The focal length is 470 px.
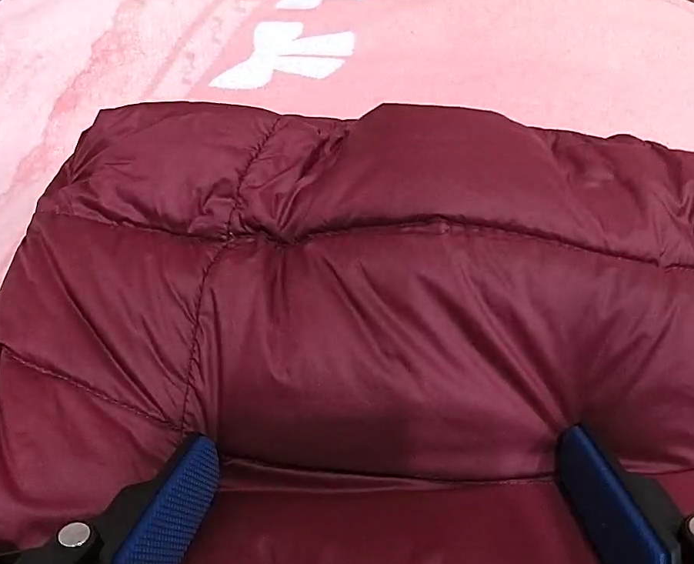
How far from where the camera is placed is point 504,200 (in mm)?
123

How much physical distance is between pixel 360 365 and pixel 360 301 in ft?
0.052

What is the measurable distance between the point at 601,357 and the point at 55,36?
47.5 cm

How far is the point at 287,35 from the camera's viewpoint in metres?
0.358

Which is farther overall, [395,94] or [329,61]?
[329,61]

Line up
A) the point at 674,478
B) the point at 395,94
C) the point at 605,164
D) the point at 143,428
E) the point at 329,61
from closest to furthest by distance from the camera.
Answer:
the point at 674,478 → the point at 143,428 → the point at 605,164 → the point at 395,94 → the point at 329,61

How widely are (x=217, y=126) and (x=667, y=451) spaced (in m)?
0.178

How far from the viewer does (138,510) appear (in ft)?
0.262

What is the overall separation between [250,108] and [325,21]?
252 mm

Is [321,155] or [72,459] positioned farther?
[321,155]

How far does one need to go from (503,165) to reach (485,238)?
3.0 cm

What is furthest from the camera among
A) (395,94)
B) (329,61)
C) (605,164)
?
(329,61)

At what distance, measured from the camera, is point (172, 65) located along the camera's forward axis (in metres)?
0.337

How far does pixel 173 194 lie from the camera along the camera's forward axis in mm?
149

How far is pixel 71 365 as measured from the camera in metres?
0.118

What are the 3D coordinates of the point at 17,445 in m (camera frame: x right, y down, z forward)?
(-0.092, 0.043, 0.102)

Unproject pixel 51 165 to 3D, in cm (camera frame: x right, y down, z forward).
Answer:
(-20.8, -8.3, 27.8)

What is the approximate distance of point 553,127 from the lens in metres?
0.251

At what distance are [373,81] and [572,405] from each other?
263 mm

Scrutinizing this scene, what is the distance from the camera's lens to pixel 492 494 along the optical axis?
4.05 inches

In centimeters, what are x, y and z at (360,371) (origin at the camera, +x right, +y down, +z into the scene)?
(0.3, 2.1, 11.1)

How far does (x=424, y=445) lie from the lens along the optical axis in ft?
0.352
